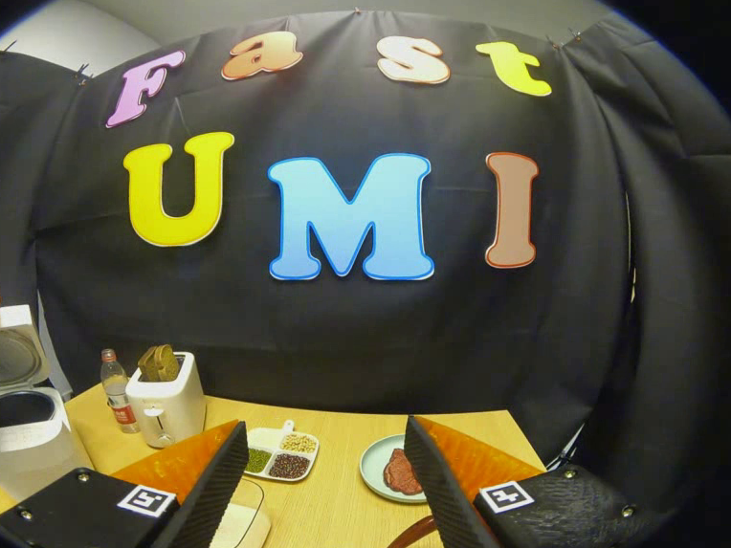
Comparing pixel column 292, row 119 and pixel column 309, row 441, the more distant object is pixel column 292, row 119.
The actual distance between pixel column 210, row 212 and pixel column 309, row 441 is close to 610mm.
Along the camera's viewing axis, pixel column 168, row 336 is 648mm out.
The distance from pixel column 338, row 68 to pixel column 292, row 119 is 217mm.
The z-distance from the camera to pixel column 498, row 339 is 669mm.
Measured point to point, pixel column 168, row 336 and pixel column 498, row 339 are 818mm apart.
